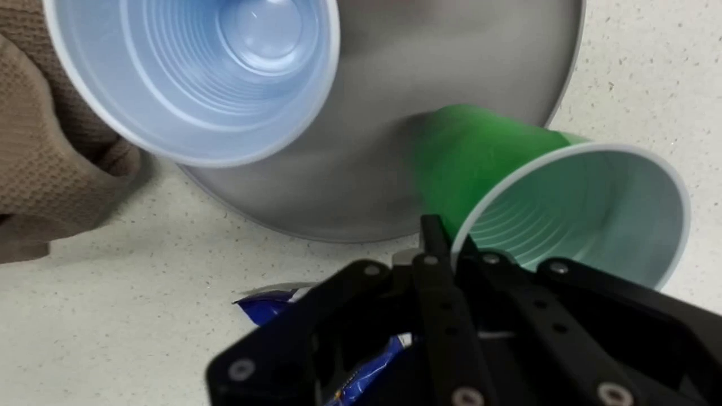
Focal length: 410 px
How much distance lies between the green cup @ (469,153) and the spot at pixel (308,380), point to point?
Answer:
Best guess: 4.5 in.
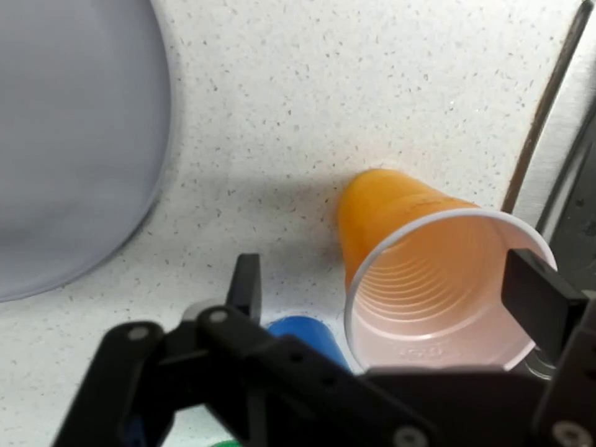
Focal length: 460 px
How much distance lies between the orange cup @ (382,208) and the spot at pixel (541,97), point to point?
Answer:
Best guess: 5.8 in.
